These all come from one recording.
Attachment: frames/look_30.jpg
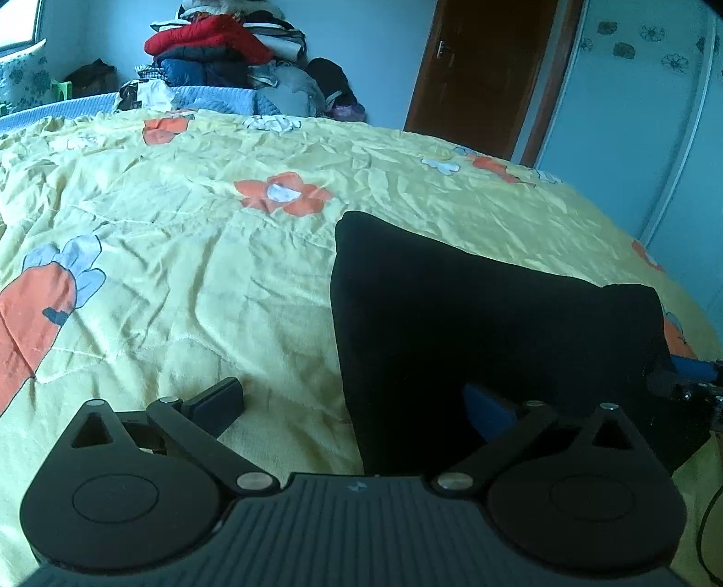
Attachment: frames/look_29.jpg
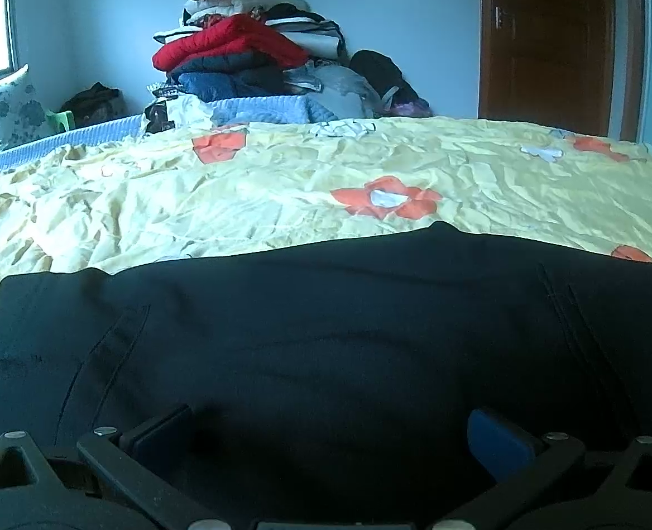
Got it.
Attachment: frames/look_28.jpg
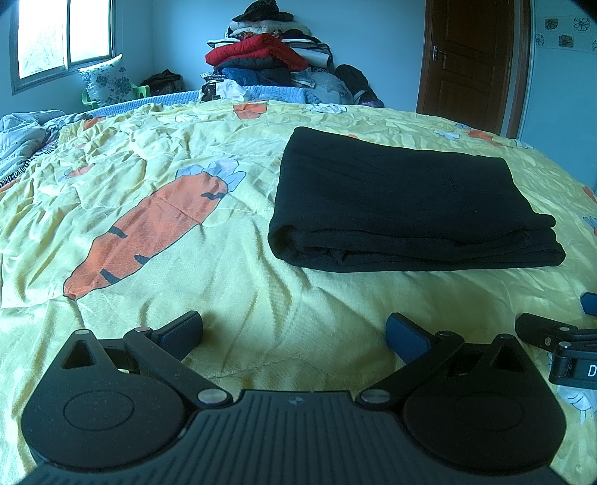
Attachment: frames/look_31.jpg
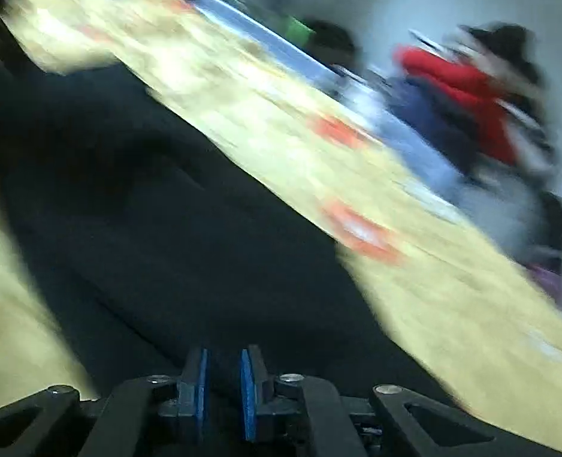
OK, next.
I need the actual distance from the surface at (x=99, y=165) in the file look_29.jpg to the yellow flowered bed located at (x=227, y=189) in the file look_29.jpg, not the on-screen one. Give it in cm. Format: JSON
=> {"estimate_cm": 32.2}
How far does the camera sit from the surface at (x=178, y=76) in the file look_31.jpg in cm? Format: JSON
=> {"estimate_cm": 53.0}
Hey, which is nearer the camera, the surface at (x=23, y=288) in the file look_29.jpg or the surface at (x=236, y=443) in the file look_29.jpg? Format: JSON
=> {"estimate": "surface at (x=236, y=443) in the file look_29.jpg"}
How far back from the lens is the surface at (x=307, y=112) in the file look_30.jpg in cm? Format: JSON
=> {"estimate_cm": 169.4}
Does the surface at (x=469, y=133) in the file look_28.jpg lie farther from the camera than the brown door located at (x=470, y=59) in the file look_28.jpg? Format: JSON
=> {"estimate": false}
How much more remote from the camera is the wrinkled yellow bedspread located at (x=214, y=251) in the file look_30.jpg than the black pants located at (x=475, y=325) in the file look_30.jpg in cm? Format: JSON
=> {"estimate_cm": 3.8}
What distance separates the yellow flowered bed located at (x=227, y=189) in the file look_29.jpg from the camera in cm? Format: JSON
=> {"estimate_cm": 40.2}
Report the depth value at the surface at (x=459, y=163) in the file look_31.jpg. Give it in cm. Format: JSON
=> {"estimate_cm": 180.2}
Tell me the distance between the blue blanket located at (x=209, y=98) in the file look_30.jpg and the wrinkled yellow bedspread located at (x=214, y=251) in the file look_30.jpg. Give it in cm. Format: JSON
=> {"estimate_cm": 83.1}
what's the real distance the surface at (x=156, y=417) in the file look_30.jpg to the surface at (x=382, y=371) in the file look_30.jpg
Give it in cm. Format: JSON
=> {"estimate_cm": 10.5}
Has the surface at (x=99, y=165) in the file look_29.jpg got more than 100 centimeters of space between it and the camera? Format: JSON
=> {"estimate": false}
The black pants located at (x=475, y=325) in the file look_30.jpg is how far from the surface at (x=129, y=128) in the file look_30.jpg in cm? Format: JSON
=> {"estimate_cm": 60.0}
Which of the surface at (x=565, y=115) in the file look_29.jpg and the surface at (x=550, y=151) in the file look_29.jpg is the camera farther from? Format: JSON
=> {"estimate": "surface at (x=565, y=115) in the file look_29.jpg"}
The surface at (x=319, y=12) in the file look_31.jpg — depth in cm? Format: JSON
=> {"estimate_cm": 282.4}
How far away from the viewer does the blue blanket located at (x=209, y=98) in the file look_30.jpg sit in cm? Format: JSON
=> {"estimate_cm": 78.3}
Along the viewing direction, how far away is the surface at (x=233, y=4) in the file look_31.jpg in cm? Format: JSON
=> {"estimate_cm": 214.2}
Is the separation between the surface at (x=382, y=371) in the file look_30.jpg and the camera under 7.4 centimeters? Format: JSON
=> {"estimate": false}
